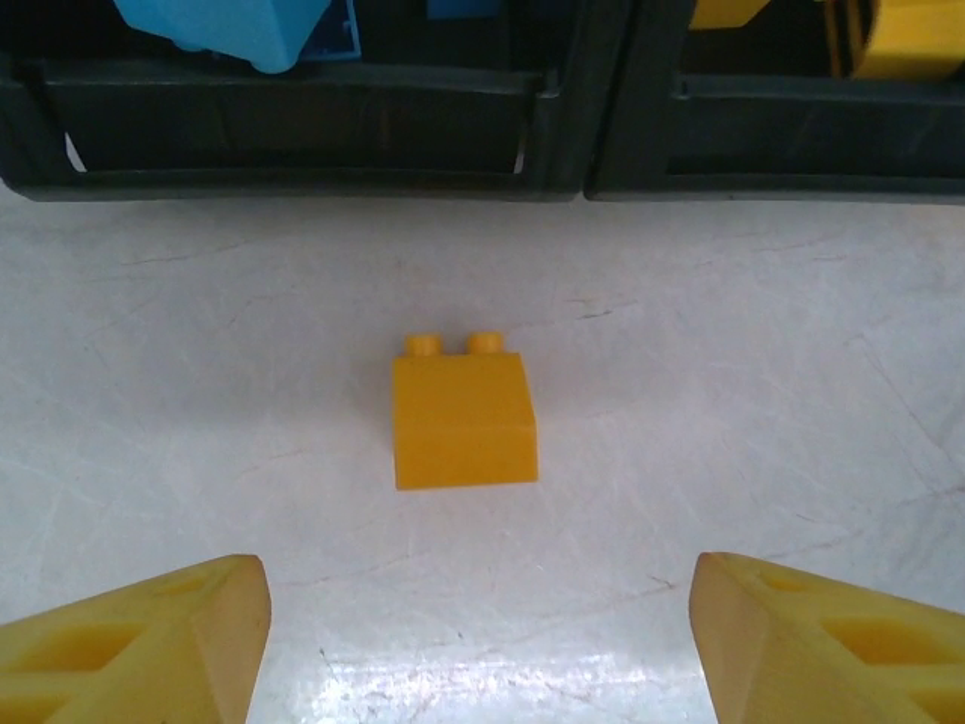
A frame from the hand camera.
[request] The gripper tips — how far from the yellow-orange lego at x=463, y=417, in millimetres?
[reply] 45 mm.
